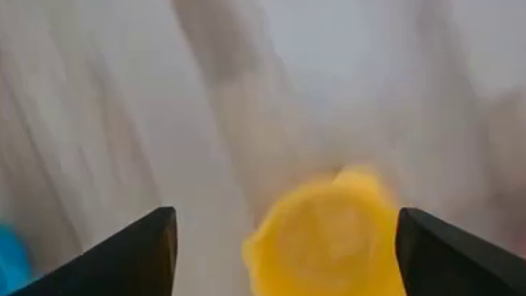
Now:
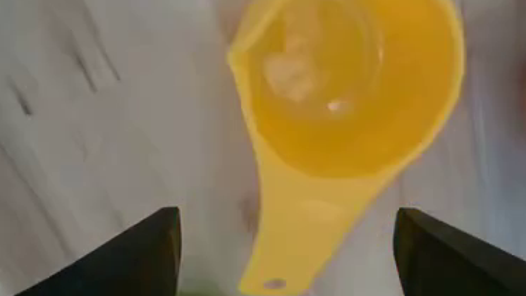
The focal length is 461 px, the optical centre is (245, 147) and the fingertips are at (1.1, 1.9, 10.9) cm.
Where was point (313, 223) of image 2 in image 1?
out of view
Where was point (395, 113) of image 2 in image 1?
[381, 290]
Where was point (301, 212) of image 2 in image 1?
out of view
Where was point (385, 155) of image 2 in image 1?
out of view
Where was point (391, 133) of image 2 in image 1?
out of view
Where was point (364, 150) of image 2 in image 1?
out of view
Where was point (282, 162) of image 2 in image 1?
out of view
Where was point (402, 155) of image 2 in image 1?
out of view
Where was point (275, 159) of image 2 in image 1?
out of view
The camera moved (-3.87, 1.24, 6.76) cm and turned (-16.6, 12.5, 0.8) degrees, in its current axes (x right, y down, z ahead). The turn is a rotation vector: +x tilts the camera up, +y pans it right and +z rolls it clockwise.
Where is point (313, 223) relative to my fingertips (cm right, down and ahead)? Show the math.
Match in image 1: out of view, so can't triangulate
Depth: about 15.9 cm
Right of the camera = (x - centre x) * depth / focal length = (313 - 245) * 15.9 / 461 = 2.3 cm
Down from the camera = (y - centre y) * depth / focal length = (223 - 147) * 15.9 / 461 = 2.6 cm
Offset = (right, down, depth) - fingertips = (2.3, 2.6, 15.9) - (1.1, 1.9, 10.9) = (1.2, 0.7, 5.0) cm
Would closing now pinch that exact spot? no
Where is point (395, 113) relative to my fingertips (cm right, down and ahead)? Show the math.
Match in image 1: (381, 290)
Lens distortion: small
With the camera's turn undone = (381, 290) rotated by (16.6, -12.5, -0.8) degrees = (274, 148)
Parallax in x = 274 - 395 = -121 px
Pixels from centre = 274 - 245 = 29 px
Depth = (focal length * move right - pixels from centre * move ahead) / parallax = (461 * (-3.87) - 29 * 6.76) / (-121) = (-1784.07 - 196.04) / (-121) = -1980.11 / (-121) = 16.4 cm
Right of the camera = (x - centre x) * depth / focal length = (395 - 245) * 16.4 / 461 = 5.3 cm
Down from the camera = (y - centre y) * depth / focal length = (113 - 147) * 16.4 / 461 = -1.2 cm
Offset = (right, down, depth) - fingertips = (5.3, -1.2, 16.4) - (1.1, 1.9, 10.9) = (4.2, -3.1, 5.5) cm
Would closing now pinch that exact spot? no
